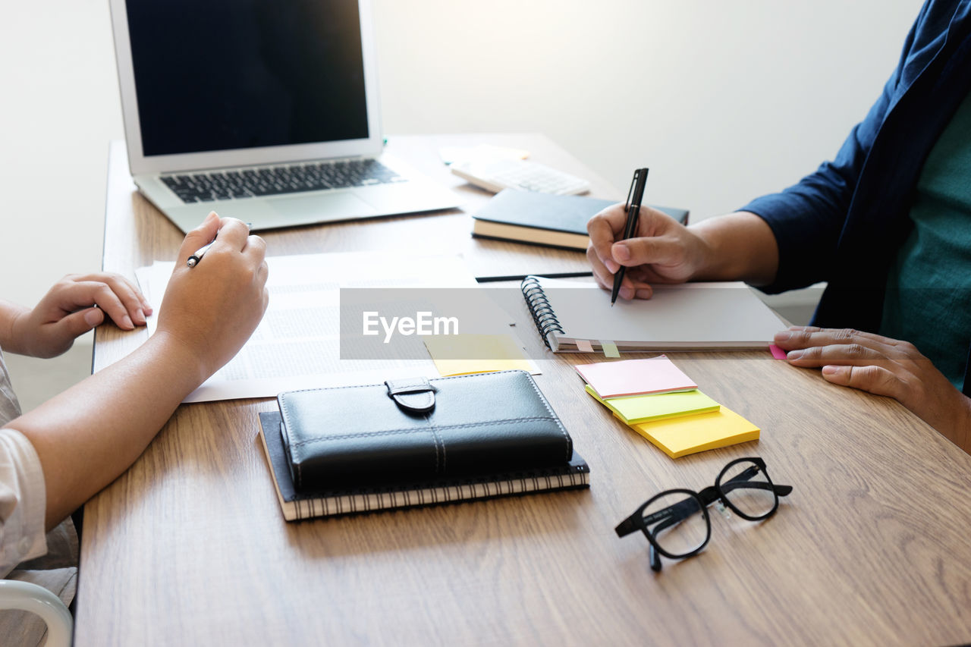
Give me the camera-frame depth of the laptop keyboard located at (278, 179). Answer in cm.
134.9cm.
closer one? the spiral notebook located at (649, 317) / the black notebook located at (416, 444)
The black notebook.
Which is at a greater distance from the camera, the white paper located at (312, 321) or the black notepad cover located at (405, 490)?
The white paper.
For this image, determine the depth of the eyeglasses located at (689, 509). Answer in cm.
78.6cm.
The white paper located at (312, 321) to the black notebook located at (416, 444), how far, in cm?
25.9cm.
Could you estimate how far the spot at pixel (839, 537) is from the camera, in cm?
78.0cm.
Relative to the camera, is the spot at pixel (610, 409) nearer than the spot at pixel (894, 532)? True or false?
False.
